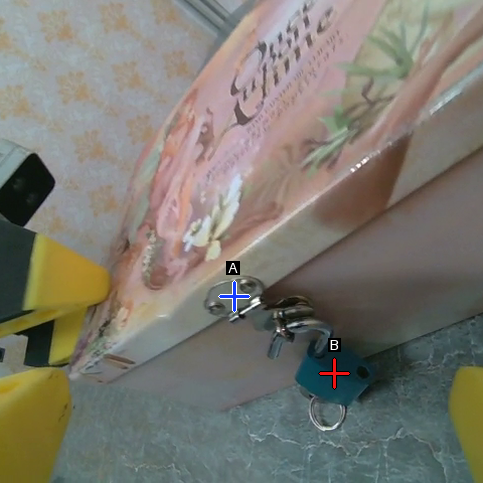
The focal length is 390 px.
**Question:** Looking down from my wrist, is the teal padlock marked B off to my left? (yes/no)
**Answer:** No.

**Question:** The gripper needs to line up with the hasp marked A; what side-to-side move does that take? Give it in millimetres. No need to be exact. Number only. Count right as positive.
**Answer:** -8

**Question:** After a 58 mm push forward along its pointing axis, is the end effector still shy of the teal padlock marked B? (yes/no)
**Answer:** No.

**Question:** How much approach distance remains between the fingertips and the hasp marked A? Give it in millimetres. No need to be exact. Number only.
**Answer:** 31

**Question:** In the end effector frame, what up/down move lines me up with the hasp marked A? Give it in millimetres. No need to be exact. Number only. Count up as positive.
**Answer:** 5

